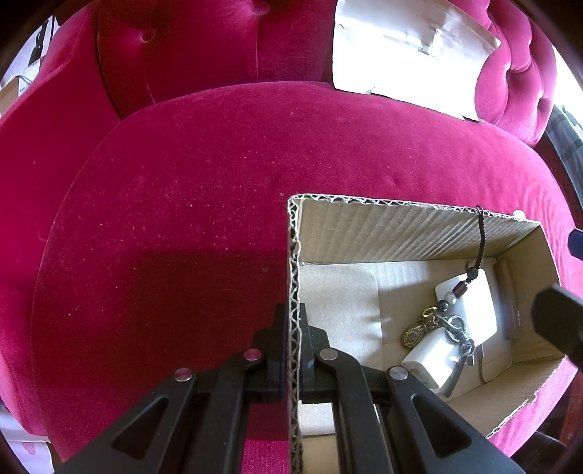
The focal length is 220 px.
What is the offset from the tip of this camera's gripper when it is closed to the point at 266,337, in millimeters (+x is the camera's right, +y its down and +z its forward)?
(-9, 3, -37)

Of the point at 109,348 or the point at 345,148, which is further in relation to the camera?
the point at 345,148

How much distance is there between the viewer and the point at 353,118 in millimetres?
217

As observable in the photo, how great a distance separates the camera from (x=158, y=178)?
18.1cm

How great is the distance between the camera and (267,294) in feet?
0.45

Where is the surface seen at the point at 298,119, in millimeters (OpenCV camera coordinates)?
(12, -145, 215)

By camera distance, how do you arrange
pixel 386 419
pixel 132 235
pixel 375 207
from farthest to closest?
pixel 132 235, pixel 375 207, pixel 386 419

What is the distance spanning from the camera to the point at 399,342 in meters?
0.12

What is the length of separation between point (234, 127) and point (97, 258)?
188 mm

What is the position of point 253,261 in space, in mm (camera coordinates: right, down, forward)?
(-22, 7, 147)

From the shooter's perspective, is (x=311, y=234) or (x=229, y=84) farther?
(x=229, y=84)

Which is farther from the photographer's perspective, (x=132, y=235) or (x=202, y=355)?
(x=132, y=235)

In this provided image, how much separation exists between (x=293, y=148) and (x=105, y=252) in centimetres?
19.6

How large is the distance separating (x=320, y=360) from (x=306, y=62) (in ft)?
1.23

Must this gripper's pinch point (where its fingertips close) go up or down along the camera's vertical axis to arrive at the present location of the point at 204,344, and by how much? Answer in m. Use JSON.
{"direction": "down", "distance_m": 0.023}

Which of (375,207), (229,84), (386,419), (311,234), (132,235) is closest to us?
(386,419)

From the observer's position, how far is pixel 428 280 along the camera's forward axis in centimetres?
14.1

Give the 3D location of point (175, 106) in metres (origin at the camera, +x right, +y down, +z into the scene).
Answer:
(-0.163, -0.210, 0.245)

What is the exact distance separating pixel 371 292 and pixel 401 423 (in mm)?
97

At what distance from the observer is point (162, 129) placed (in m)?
0.22

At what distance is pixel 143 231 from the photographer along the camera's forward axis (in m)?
0.16

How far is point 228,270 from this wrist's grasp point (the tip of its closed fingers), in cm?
4.6

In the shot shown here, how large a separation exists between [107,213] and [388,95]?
1.269 ft

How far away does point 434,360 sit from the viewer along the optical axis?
9.7 centimetres

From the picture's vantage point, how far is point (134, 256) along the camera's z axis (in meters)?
0.15

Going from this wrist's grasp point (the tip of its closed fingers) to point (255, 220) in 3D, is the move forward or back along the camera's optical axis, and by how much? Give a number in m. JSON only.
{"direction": "forward", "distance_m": 0.030}

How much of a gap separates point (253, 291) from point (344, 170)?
0.13m
